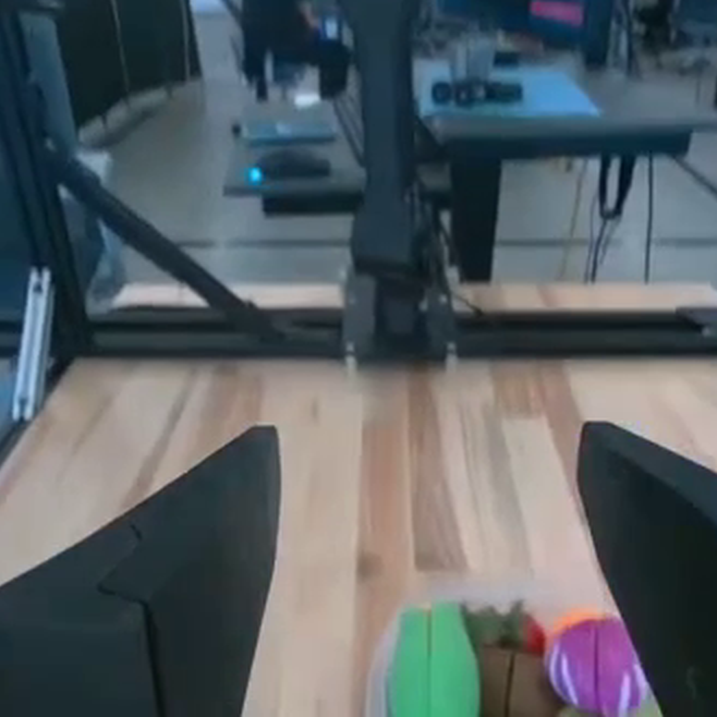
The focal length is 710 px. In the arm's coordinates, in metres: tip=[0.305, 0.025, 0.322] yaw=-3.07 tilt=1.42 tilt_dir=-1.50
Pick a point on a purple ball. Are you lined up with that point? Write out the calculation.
Purple ball: pixel (591, 659)
Spot straight below the gripper: below the image
Error right in the image ≈ 0.114 m
Error up in the image ≈ 0.149 m
Image right, in the arm's axes = (cos(yaw), sin(yaw)) = (cos(-3.07), sin(-3.07)) = (-0.997, -0.072)
Image up, in the arm's axes = (-sin(yaw), cos(yaw)) = (0.072, -0.997)
Move = error right · image right + error up · image up = 0.114 · (-0.997, -0.072) + 0.149 · (0.072, -0.997) = (-0.103, -0.157) m
Target = tip + move = (0.305, 0.025) + (-0.103, -0.157) = (0.202, -0.132) m
Distance to move = √((-0.103)² + (-0.157)²) = 0.188 m
Lined up (within 0.02 m)? 0.188 ≥ 0.02, so no
